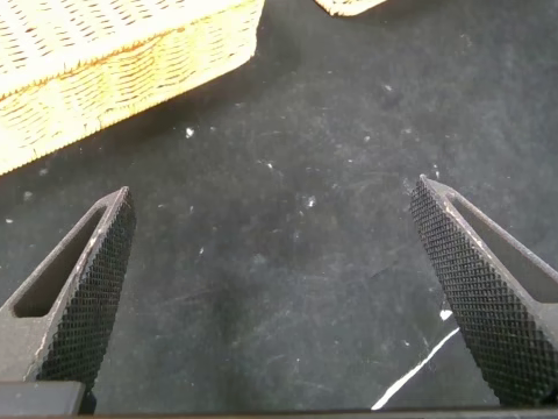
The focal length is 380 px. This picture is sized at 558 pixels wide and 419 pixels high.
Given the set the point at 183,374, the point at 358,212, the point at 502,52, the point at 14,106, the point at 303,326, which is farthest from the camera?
the point at 502,52

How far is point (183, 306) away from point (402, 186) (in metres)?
0.166

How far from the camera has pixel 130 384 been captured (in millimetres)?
183

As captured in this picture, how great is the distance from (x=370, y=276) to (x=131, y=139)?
0.171 metres

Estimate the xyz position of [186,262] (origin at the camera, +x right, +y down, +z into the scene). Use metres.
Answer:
(-0.053, 0.030, 0.211)

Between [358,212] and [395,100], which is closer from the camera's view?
[358,212]

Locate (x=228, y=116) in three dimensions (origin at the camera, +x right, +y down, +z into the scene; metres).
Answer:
(-0.034, -0.062, 0.251)

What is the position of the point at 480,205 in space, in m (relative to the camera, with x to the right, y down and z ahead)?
(0.141, -0.003, 0.278)

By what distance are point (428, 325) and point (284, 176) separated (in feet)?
0.415

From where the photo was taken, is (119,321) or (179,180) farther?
(179,180)

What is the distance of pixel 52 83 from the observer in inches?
6.78

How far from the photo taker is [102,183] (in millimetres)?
214

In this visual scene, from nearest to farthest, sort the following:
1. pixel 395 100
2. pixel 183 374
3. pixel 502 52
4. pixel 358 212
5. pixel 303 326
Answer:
pixel 183 374, pixel 303 326, pixel 358 212, pixel 395 100, pixel 502 52

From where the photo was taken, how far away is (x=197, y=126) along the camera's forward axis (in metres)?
0.243

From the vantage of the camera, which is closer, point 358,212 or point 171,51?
point 171,51

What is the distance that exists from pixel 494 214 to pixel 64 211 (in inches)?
11.16

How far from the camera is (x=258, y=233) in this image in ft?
0.749

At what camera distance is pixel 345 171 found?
25.9 centimetres

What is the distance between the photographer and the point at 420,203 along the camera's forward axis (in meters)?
0.116

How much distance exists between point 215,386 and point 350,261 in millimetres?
107

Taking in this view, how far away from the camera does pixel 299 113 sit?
0.875ft

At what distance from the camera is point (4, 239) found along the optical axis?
0.624 ft

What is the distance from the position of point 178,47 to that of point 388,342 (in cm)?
21.0
